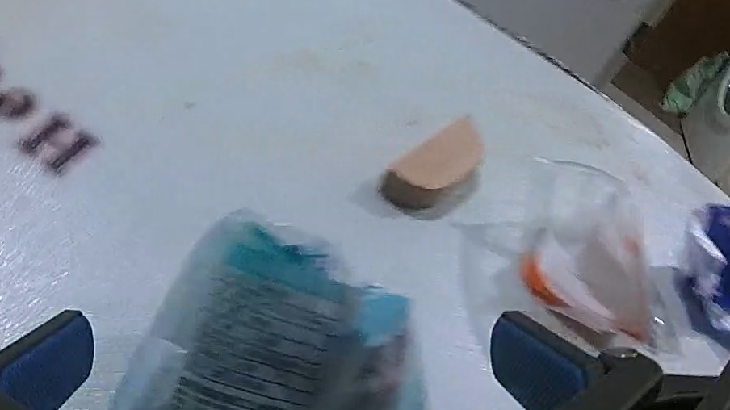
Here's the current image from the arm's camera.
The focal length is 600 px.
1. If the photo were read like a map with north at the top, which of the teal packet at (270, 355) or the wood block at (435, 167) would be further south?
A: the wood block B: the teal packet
B
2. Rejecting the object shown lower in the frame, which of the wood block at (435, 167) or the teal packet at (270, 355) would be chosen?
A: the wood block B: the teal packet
A
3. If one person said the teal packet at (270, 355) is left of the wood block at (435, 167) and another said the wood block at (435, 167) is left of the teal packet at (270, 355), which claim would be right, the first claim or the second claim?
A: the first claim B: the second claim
A
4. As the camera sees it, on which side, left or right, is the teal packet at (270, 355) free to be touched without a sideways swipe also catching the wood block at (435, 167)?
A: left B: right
A
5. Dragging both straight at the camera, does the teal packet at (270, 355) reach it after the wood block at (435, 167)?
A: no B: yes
A
